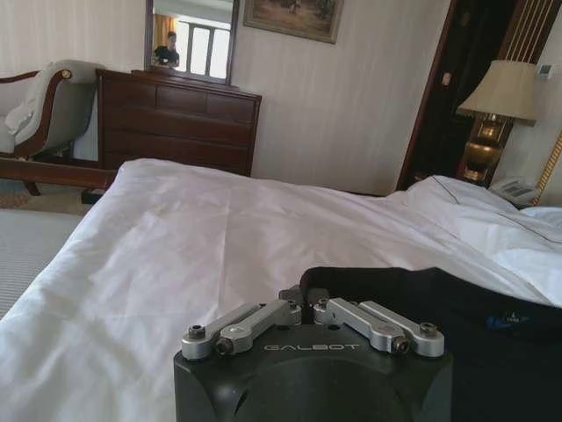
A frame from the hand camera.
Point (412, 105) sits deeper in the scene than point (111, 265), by 8.8 feet.
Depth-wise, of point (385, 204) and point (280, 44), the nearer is point (385, 204).
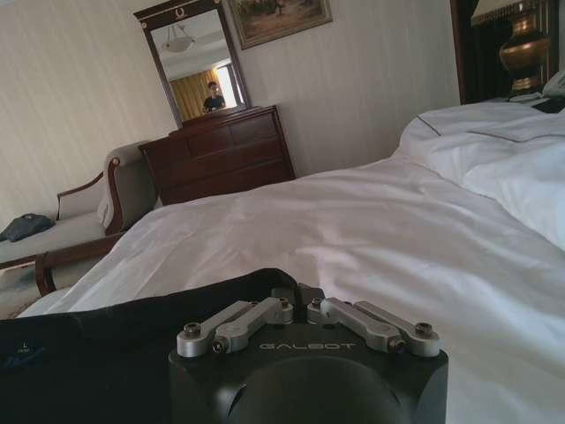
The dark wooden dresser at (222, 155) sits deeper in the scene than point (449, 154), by 6.5 feet.
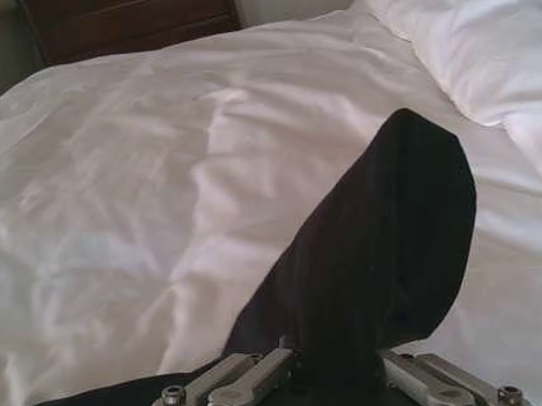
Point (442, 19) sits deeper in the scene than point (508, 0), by 0.5 feet.
